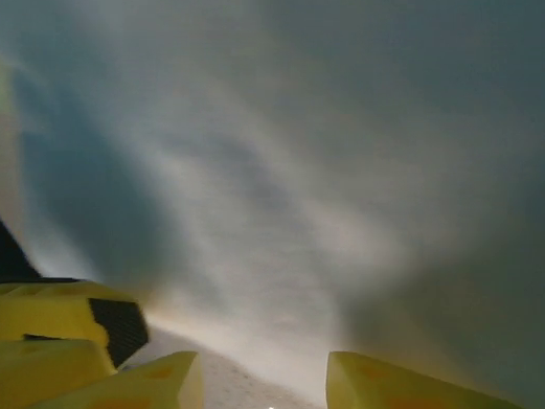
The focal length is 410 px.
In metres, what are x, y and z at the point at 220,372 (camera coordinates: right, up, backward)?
(-0.038, -0.123, -0.294)

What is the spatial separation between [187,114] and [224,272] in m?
0.083

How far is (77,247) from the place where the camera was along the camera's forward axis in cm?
35.9

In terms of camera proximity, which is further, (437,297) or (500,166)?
(437,297)

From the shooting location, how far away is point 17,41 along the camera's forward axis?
0.205m

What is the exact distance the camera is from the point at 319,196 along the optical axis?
12.8 cm

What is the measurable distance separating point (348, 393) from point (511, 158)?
58mm

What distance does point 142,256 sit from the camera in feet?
0.854

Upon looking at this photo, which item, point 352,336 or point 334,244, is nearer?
point 334,244

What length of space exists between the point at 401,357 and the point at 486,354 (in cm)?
3.3

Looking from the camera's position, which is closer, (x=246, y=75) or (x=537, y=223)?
(x=537, y=223)

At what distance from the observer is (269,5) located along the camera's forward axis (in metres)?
0.102

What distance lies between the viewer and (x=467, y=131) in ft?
0.291

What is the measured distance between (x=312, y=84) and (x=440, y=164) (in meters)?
0.038

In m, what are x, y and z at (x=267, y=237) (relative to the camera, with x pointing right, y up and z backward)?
(-0.002, -0.013, -0.158)

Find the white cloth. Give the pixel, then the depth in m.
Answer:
[319, 152], 0.118 m

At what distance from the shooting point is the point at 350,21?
9.2cm

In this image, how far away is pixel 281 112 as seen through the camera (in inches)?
4.68
